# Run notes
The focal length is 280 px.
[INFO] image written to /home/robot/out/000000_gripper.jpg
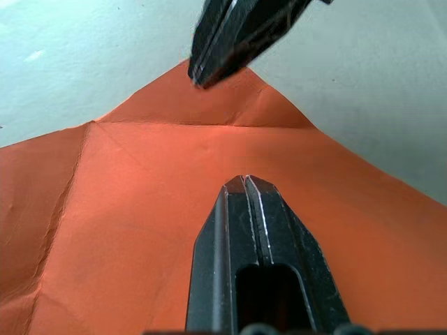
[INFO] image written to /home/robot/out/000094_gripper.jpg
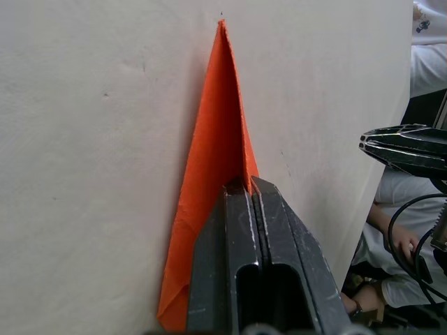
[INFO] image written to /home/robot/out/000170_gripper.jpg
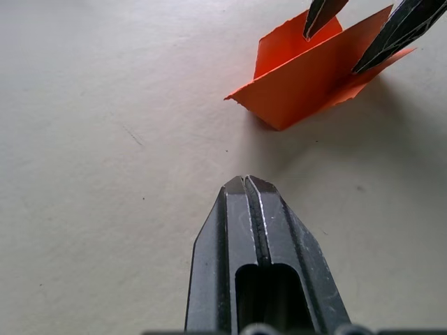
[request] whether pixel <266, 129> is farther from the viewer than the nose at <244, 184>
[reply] Yes.
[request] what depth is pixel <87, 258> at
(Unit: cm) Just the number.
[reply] 11.2
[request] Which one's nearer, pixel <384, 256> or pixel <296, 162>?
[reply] pixel <384, 256>
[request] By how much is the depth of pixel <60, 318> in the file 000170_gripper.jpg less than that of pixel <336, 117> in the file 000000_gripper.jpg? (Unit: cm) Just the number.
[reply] 4.0
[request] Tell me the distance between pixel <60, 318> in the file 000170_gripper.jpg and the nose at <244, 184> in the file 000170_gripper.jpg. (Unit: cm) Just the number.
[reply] 8.5
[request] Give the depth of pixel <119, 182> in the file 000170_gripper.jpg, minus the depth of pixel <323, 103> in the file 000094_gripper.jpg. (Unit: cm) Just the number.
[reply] -6.2
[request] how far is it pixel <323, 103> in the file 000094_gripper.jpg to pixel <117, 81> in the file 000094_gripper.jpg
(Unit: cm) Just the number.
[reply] 15.7
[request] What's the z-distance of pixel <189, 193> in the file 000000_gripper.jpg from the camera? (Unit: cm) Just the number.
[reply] 10.1
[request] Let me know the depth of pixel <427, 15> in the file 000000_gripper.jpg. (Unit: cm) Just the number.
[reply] 22.9
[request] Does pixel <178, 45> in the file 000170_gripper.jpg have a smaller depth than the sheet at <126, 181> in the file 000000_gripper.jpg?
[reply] No.
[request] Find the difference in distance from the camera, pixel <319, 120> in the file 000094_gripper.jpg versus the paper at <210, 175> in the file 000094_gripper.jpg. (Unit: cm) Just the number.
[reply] 10.1
